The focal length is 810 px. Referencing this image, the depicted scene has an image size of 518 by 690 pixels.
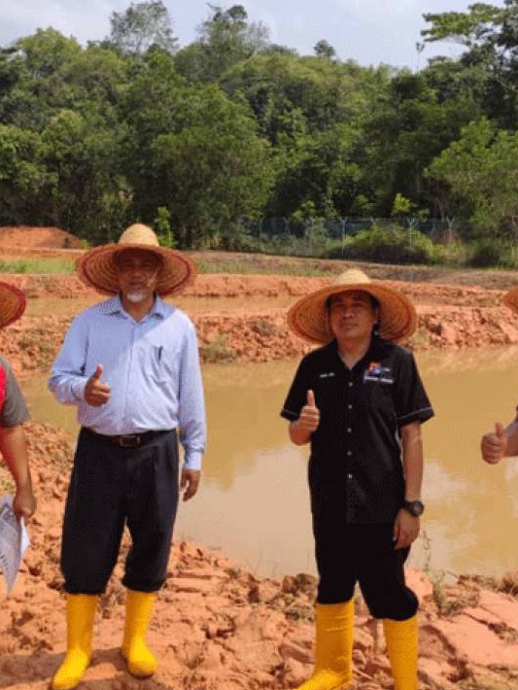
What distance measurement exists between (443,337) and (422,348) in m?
0.48

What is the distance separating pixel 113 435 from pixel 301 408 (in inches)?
25.7

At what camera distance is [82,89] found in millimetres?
42928

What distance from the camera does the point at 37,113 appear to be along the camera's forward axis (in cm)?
3821

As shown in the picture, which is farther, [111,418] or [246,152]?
[246,152]

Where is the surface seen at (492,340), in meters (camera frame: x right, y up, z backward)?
(3.87, 0.07, -13.48)

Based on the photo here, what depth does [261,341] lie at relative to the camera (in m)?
12.1

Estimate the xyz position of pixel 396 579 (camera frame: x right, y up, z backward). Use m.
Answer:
(0.43, -0.74, -2.57)

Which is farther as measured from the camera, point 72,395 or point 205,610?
point 205,610

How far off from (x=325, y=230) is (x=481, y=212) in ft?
23.2

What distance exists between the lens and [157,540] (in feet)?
9.39

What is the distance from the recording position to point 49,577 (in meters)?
3.98

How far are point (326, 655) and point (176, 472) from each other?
810 mm

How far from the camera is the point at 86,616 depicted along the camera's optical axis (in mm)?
2880

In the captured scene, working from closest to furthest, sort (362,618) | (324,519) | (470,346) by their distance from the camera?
(324,519) → (362,618) → (470,346)

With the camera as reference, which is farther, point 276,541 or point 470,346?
point 470,346

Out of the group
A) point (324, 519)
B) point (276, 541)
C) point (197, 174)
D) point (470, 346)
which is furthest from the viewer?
point (197, 174)

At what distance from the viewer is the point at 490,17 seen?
93.7ft

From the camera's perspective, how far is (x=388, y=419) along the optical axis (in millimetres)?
2621

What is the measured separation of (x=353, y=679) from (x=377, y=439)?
0.98 m

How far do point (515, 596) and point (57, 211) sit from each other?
28.9m

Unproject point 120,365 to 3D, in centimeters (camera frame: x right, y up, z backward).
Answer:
(-48, -7, -281)

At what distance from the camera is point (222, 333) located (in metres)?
12.1
